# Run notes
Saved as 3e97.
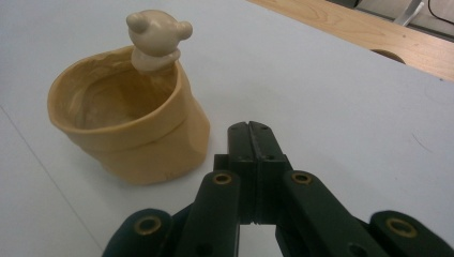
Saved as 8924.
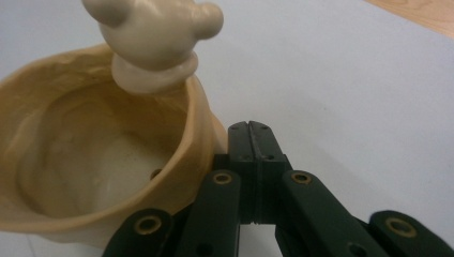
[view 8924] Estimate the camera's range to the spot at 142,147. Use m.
The spot at 142,147 sits about 0.136 m away.
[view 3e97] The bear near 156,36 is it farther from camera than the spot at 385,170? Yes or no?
No.
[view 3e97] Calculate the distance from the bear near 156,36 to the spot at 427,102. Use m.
That's roughly 0.236 m.
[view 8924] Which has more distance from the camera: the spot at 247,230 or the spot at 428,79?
The spot at 428,79 sits farther back.
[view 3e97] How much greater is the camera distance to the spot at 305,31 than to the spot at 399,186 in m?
Approximately 0.104 m.
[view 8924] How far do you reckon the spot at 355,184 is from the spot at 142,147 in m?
approx 0.123 m
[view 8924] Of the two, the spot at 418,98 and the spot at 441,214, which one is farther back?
The spot at 418,98 is more distant.
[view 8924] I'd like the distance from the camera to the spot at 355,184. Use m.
0.130 m or so.
